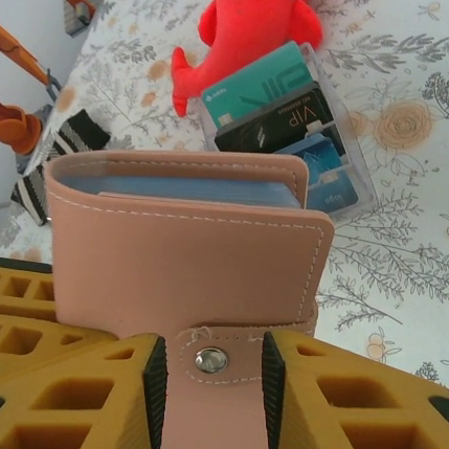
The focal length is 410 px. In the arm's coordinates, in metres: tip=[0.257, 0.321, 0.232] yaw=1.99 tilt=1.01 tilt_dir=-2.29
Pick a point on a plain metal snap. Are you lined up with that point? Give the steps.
Plain metal snap: at (209, 359)
Going straight down, the gripper lands at: (409, 371)
Error right in the image ≈ -0.017 m
Error up in the image ≈ 0.000 m
Image right, in the arm's axes = (cos(yaw), sin(yaw)) = (cos(1.99), sin(1.99)) = (-0.407, 0.913)
Image up, in the arm's axes = (-sin(yaw), cos(yaw)) = (-0.913, -0.407)
Move = error right × image right + error up × image up = -0.017 × (-0.407, 0.913) + 0.000 × (-0.913, -0.407) = (0.007, -0.016) m
Target = tip + move = (0.257, 0.321) + (0.007, -0.016) = (0.264, 0.305) m
Length of the move = √(0.007² + (-0.016)²) = 0.017 m
Lined up (within 0.02 m)? 0.017 < 0.02, so yes
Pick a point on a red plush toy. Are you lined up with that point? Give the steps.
Red plush toy: at (259, 12)
Going straight down, the gripper lands at: (409, 371)
Error right in the image ≈ -0.053 m
Error up in the image ≈ 0.285 m
Image right, in the arm's axes = (cos(yaw), sin(yaw)) = (cos(1.99), sin(1.99)) = (-0.407, 0.913)
Image up, in the arm's axes = (-sin(yaw), cos(yaw)) = (-0.913, -0.407)
Move = error right × image right + error up × image up = -0.053 × (-0.407, 0.913) + 0.285 × (-0.913, -0.407) = (-0.239, -0.164) m
Target = tip + move = (0.257, 0.321) + (-0.239, -0.164) = (0.018, 0.157) m
Length of the move = √((-0.239)² + (-0.164)²) = 0.290 m
Lined up (within 0.02 m)? 0.290 ≥ 0.02, so no
